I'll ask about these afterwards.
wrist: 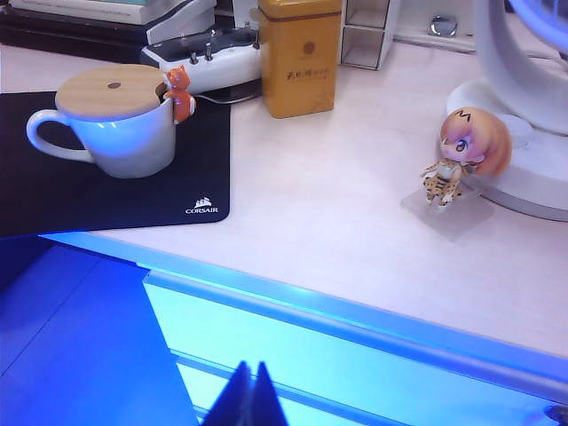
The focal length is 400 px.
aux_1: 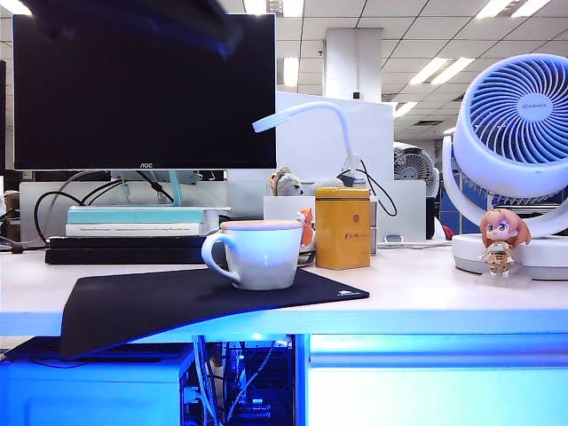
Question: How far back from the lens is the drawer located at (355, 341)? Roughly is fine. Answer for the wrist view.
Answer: 338 millimetres

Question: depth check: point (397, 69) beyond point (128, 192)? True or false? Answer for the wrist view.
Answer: true

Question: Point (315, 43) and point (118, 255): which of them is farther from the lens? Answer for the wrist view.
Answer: point (315, 43)

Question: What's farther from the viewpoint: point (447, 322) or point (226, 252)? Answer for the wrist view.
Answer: point (226, 252)

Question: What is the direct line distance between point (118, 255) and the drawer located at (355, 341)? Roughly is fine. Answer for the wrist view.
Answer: 221 millimetres

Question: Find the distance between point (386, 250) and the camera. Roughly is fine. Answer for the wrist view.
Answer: 343 millimetres

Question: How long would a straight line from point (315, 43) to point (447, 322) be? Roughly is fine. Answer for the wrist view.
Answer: 322 millimetres

